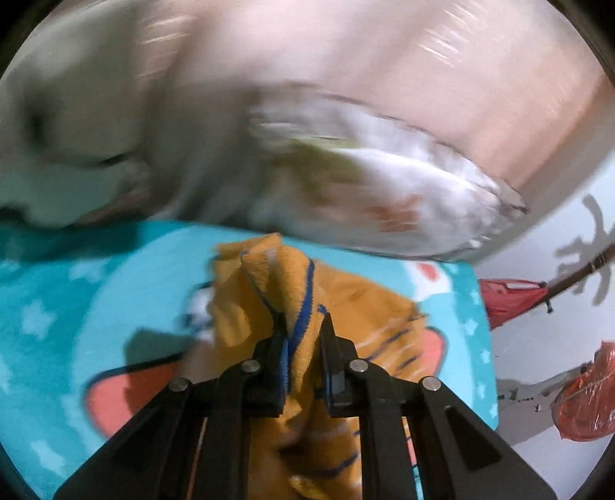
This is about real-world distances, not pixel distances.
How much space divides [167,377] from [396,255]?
0.379 m

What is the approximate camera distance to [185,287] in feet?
0.777

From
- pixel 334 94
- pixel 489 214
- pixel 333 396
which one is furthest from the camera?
pixel 489 214

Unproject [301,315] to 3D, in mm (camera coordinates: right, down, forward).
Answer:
(-2, 26, 101)

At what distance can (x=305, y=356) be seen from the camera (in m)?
0.089

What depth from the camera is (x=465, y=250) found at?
452 mm

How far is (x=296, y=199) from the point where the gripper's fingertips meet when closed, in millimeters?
147

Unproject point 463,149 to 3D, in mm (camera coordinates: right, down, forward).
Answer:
(218, -148, 245)

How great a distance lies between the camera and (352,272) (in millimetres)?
346

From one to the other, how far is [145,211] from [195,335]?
0.193m

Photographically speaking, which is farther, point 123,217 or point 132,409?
point 123,217

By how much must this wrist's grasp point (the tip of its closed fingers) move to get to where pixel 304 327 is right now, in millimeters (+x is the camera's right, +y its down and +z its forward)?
(0, -5, -34)

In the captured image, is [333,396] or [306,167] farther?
[306,167]

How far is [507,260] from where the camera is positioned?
2.195ft

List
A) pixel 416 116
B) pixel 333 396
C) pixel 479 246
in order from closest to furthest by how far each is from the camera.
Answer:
1. pixel 333 396
2. pixel 416 116
3. pixel 479 246

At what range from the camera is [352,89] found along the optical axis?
0.167 meters

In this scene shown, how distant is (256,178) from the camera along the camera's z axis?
0.226 m

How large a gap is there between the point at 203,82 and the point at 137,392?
0.290 metres

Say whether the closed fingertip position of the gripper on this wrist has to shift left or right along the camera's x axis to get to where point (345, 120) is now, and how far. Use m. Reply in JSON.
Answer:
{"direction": "right", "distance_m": 0.036}

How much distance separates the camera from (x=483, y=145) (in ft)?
0.786

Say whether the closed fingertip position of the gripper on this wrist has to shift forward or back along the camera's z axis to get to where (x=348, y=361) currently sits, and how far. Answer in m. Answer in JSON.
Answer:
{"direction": "back", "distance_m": 0.051}

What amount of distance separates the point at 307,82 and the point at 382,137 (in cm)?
9.3

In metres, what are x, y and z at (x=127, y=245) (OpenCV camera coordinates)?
(-0.209, -0.013, 0.223)

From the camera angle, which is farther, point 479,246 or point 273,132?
point 479,246

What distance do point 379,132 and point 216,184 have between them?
190 mm

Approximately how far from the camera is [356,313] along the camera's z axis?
28.9cm

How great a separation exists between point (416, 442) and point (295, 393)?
0.167 feet
